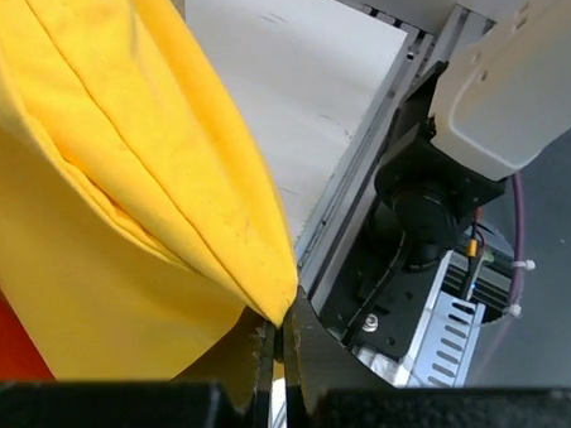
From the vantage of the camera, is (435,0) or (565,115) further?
(435,0)

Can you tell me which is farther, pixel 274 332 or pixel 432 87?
pixel 432 87

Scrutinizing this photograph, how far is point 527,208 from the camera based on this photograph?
17.39 inches

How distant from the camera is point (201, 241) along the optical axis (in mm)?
117

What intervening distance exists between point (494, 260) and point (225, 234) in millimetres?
350

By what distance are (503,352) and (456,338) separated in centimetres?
3.9

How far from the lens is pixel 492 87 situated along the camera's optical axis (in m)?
0.21

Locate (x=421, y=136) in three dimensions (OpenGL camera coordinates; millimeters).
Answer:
(70, 40, -256)

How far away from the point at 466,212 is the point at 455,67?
0.295 feet

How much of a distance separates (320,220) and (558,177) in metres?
0.24

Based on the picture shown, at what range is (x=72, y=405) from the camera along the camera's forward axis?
0.03 meters

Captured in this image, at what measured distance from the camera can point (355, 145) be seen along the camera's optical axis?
453mm

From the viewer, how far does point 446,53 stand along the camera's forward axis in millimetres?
524

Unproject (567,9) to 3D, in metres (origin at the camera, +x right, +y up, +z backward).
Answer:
(0.100, 0.072, -0.174)

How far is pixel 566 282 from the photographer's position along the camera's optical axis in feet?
1.35

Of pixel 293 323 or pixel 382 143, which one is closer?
pixel 293 323

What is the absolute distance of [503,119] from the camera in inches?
8.61

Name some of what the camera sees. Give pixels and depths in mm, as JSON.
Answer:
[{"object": "yellow shorts", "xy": [94, 148], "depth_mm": 119}]
